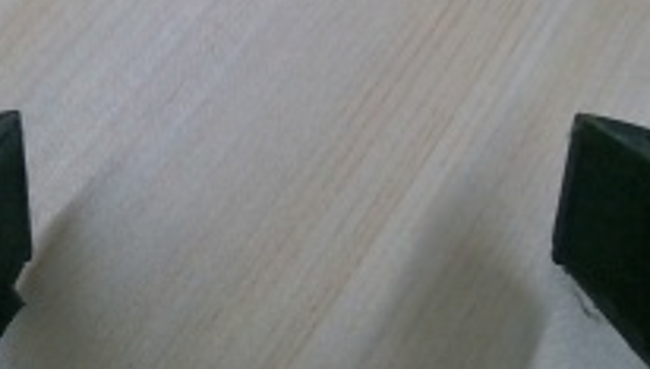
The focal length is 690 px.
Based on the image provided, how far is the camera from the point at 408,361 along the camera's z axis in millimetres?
110

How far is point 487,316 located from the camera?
0.374 feet

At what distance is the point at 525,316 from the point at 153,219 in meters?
0.06

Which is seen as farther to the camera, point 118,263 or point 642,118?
point 642,118

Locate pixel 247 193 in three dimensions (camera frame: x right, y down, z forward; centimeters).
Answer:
(-1.3, 0.1, 11.5)

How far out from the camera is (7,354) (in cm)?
10.1

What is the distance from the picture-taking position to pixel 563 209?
0.10m

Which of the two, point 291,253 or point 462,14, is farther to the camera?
point 462,14

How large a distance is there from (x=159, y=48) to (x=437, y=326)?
67mm

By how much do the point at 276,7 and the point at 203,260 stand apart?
50 mm

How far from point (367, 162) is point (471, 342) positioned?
0.03 metres

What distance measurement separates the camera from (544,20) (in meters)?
0.14

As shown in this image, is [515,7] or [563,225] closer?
[563,225]

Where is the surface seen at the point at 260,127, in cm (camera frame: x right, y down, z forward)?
(-1.2, -1.0, 11.9)

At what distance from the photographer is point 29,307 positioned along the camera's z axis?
103 mm

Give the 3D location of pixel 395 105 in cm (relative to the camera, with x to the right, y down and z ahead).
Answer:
(1.2, -1.4, 12.4)

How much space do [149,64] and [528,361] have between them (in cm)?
7.9

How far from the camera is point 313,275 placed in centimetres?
11.2

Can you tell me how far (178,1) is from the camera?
0.409 feet

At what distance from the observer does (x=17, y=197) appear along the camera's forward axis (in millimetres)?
84

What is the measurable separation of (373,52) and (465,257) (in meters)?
0.04
